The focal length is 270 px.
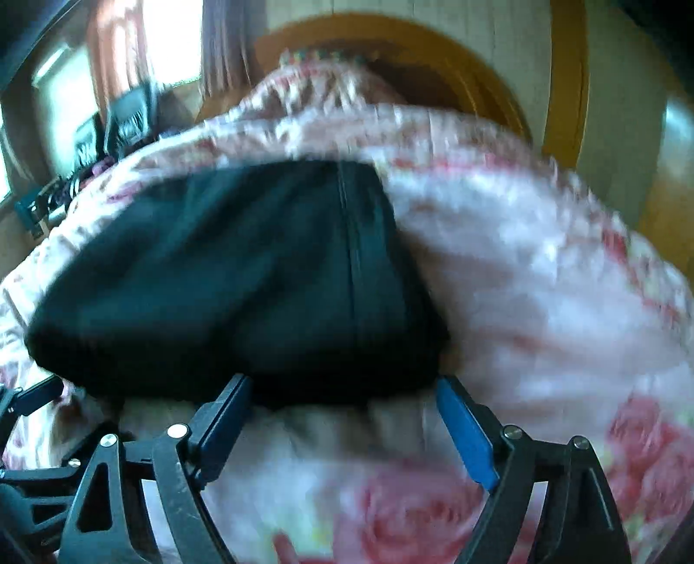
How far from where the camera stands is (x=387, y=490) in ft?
0.301

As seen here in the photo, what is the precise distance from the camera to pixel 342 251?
0.137 meters

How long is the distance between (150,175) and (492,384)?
24.14 inches

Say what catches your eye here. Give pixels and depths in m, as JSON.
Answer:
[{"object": "pants", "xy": [243, 282], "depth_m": 0.126}]

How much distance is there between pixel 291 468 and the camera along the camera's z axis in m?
0.102

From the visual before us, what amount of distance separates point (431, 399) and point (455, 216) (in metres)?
0.184

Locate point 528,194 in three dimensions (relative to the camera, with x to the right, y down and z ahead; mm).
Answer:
(208, -122, 231)

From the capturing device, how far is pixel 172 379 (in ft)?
0.343

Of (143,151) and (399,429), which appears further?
(143,151)

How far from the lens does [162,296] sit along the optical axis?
0.118m

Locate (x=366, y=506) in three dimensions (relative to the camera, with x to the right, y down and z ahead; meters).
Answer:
(0.009, 0.085, 0.087)

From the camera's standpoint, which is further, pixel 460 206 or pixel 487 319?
pixel 460 206

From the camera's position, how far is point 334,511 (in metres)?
0.085

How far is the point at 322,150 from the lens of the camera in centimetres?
43.2

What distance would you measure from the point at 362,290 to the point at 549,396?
120mm

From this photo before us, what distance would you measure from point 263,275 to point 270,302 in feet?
0.064

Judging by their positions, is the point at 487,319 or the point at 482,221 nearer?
the point at 487,319

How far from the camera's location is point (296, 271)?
5.13 inches
